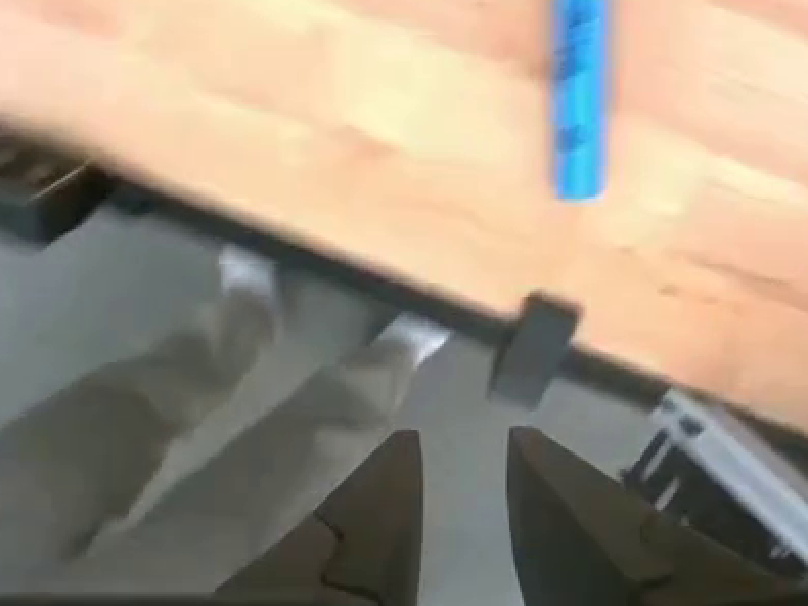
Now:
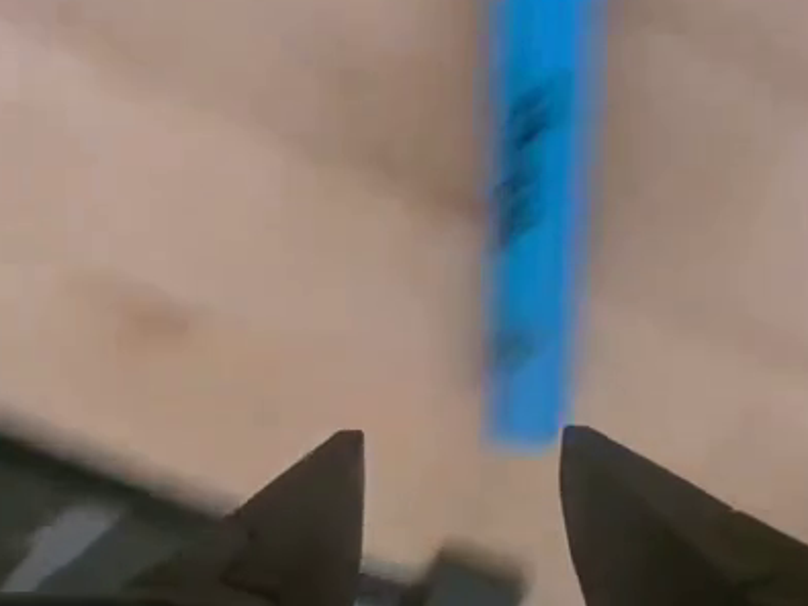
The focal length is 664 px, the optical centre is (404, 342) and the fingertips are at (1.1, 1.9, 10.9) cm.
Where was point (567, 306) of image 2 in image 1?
[599, 118]
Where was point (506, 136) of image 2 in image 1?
[562, 24]
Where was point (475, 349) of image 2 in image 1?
[545, 153]
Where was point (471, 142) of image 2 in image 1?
[539, 33]
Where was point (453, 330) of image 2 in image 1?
[532, 143]
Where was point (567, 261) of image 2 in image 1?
[594, 90]
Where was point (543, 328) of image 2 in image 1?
[583, 127]
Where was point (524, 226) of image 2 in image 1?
[569, 72]
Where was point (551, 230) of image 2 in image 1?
[584, 73]
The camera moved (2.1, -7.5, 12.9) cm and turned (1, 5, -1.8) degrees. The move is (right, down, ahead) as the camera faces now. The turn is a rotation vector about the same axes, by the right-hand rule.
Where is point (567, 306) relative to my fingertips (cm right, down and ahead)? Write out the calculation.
Match in image 1: (599, 118)
Lens distortion: small
Without the rotation = (599, 118) rotated by (-1, -5, 1.8) degrees = (543, 141)
Disparity in y = 141 - 306 = -165 px
Pixels from centre = 141 - 342 = -201 px
Depth = (focal length * move down - pixels from centre * move ahead) / disparity = (664 * (-7.5) - (-201) * 12.9) / (-165) = (-4980 - (-2592.9)) / (-165) = -2387.1 / (-165) = 14.5 cm
Right of the camera = (x - centre x) * depth / focal length = (567 - 404) * 14.5 / 664 = 3.6 cm
Down from the camera = (y - centre y) * depth / focal length = (306 - 342) * 14.5 / 664 = -0.8 cm
From the fingertips = (right, down, depth) - fingertips = (3.6, -0.8, 14.5) - (1.1, 1.9, 10.9) = (2.5, -2.7, 3.6) cm
Between the fingers? no
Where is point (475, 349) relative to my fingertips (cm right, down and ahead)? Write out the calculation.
Match in image 1: (545, 153)
Lens distortion: small
Without the rotation = (545, 153) rotated by (-1, -5, 1.8) degrees = (490, 172)
Disparity in y = 172 - 349 = -177 px
Pixels from centre = 172 - 342 = -170 px
Depth = (focal length * move down - pixels from centre * move ahead) / disparity = (664 * (-7.5) - (-170) * 12.9) / (-177) = (-4980 - (-2193)) / (-177) = -2787 / (-177) = 15.7 cm
Right of the camera = (x - centre x) * depth / focal length = (475 - 404) * 15.7 / 664 = 1.7 cm
Down from the camera = (y - centre y) * depth / focal length = (349 - 342) * 15.7 / 664 = 0.2 cm
From the fingertips = (right, down, depth) - fingertips = (1.7, 0.2, 15.7) - (1.1, 1.9, 10.9) = (0.6, -1.7, 4.8) cm
Between the fingers? no
